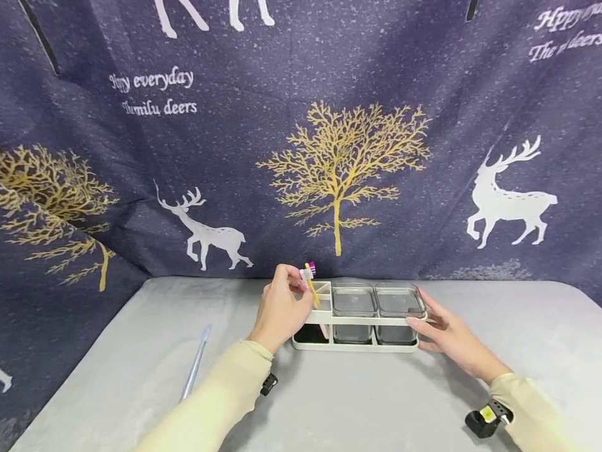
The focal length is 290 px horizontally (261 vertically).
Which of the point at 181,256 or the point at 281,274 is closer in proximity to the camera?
the point at 281,274

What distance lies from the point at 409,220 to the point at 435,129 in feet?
0.606

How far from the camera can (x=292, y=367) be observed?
505mm

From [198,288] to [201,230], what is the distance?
183 mm

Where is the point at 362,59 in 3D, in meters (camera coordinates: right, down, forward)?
(0.078, -0.236, 0.377)

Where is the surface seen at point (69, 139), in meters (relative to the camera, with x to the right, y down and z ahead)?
(-0.370, -0.153, 0.463)

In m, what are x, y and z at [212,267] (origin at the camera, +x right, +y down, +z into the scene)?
(-0.205, 0.106, 0.673)

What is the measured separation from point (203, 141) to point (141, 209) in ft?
0.839

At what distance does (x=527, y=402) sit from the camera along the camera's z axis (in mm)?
353

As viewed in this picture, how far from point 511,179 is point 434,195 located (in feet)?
0.475

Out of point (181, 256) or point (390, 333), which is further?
point (181, 256)

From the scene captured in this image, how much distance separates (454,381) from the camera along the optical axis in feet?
1.558

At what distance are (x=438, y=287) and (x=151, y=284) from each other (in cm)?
67.2

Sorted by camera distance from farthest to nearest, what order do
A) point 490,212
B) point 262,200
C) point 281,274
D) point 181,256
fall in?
point 181,256
point 490,212
point 262,200
point 281,274

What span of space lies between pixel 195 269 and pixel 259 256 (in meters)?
0.166

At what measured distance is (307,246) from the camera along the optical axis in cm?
63.4

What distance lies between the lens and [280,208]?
52.0 centimetres

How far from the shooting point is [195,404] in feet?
1.084

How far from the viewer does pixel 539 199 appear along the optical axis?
0.550 m

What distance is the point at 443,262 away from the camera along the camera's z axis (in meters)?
0.659

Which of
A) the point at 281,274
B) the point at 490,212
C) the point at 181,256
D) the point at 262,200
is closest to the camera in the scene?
the point at 281,274

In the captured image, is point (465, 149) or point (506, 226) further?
point (506, 226)

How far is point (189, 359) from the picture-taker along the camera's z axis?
1.691ft
